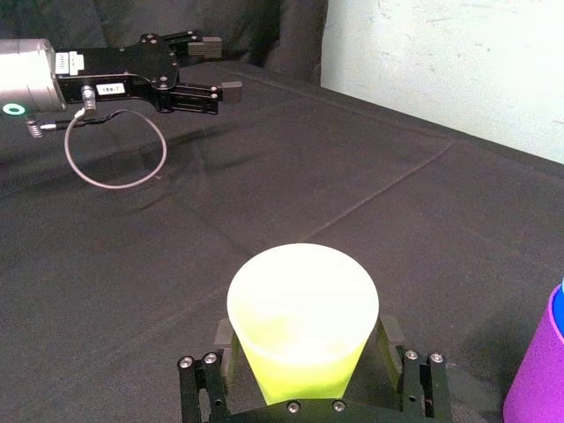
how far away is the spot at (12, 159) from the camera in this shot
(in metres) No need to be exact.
0.44 metres
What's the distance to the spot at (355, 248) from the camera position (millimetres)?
289 millimetres
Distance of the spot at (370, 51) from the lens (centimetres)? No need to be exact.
82 centimetres
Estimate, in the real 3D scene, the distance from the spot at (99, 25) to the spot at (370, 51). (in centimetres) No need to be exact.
58 centimetres
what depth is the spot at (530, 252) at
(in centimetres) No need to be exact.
28 centimetres
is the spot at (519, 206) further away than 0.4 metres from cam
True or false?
False
